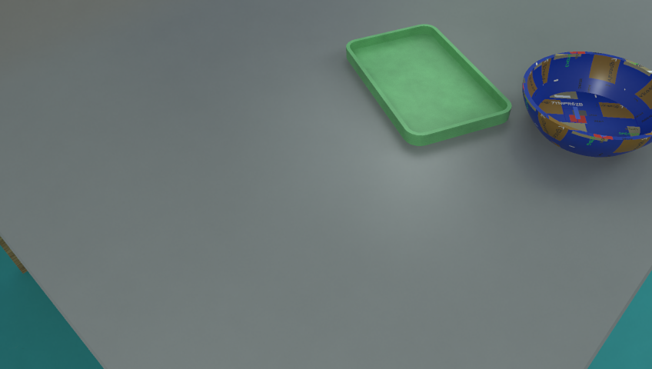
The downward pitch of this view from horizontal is 46 degrees.
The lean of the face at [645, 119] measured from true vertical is 35 degrees.
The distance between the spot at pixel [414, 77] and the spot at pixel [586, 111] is 19 cm.
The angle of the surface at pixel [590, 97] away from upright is 89 degrees.
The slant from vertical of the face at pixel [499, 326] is 90 degrees.
